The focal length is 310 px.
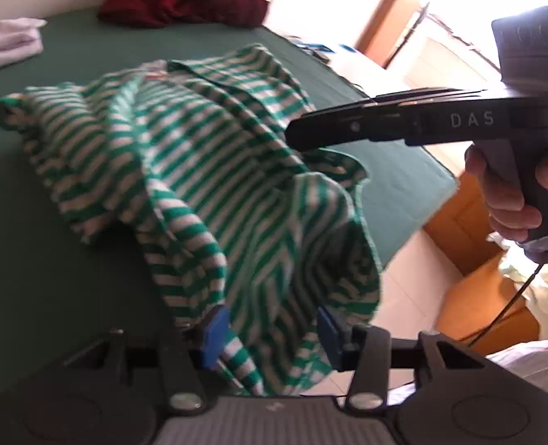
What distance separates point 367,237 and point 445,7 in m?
2.61

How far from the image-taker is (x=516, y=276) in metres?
0.97

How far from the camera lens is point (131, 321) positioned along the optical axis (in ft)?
0.58

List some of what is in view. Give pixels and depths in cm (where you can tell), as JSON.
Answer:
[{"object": "green-and-white striped shirt", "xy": [194, 157], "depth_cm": 24.0}, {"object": "green bed", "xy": [1, 252]}]

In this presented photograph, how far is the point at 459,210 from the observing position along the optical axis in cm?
156.5

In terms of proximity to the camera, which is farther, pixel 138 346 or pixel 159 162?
pixel 159 162

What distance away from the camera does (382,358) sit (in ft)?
0.25

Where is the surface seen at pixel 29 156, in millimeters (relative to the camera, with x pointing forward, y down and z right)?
(221, -67, -237)

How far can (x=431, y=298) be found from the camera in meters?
1.47

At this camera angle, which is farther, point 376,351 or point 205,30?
point 205,30

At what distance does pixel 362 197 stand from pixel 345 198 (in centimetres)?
13.2

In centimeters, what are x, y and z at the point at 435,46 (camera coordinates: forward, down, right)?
(217.1, -163.2, 145.5)

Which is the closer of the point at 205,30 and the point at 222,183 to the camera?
the point at 222,183

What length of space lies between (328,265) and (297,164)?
9.6 cm

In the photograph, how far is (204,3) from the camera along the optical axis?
512 mm

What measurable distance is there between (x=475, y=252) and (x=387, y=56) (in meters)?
1.33

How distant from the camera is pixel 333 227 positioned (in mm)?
225

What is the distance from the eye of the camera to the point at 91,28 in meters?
0.42
